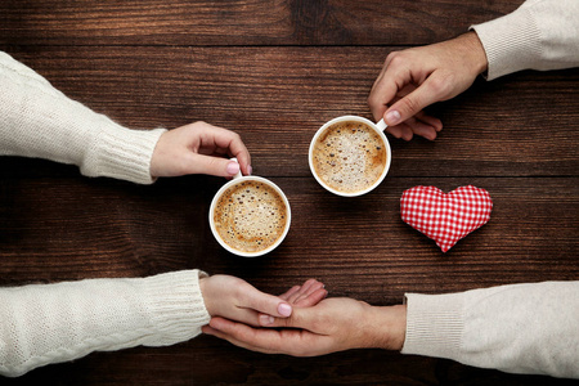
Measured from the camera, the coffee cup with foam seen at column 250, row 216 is 25.6 inches away.
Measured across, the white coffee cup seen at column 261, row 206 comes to 3.7 inches.
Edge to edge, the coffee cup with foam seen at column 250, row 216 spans 3.1 inches.
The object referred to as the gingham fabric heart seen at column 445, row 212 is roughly 3.4 inches long.
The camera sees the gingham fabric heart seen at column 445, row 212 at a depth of 25.9 inches.
